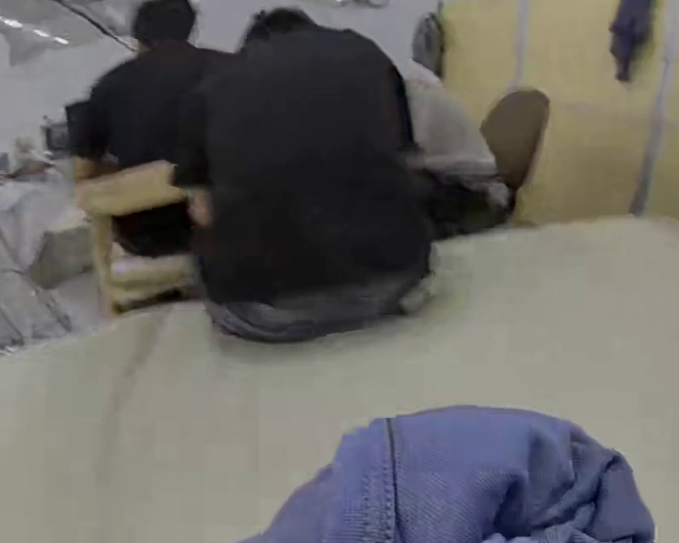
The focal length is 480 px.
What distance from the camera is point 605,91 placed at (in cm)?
177.2

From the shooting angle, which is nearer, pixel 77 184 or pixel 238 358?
pixel 238 358

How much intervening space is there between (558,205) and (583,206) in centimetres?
17.1

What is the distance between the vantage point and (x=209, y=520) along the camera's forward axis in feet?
1.427

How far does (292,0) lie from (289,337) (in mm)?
6298

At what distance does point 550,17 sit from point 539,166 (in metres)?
0.777

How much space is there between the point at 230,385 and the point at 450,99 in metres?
1.135

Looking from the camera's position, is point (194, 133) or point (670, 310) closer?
point (670, 310)

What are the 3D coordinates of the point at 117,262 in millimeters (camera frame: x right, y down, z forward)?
(-649, -48, 1348)

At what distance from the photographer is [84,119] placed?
3.728 feet

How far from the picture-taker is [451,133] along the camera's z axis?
1.430m

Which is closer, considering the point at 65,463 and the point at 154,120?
the point at 65,463

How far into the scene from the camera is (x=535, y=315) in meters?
0.718

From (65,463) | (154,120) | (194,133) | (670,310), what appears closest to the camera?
(65,463)

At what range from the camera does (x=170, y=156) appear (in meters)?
1.146

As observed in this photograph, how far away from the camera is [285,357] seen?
693 mm

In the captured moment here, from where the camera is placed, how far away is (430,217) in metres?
1.496

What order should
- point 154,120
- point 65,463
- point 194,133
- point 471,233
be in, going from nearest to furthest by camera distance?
point 65,463 < point 194,133 < point 154,120 < point 471,233

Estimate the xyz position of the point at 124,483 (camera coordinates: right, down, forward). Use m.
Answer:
(-0.262, 0.224, 0.497)

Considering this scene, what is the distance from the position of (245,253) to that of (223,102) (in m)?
0.283

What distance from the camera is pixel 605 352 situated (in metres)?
0.600

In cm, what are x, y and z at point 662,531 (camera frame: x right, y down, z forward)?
(28.9, 23.6, 32.2)

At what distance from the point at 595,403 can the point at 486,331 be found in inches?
8.54
